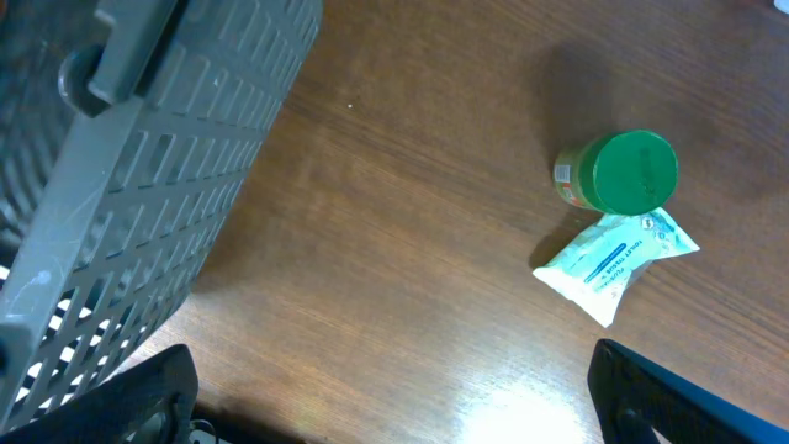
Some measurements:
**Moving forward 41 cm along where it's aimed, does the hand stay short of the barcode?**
No.

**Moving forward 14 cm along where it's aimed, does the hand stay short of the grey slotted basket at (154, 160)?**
No.

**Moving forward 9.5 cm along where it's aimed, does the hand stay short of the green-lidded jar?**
Yes.

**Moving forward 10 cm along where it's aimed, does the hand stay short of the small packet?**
Yes.

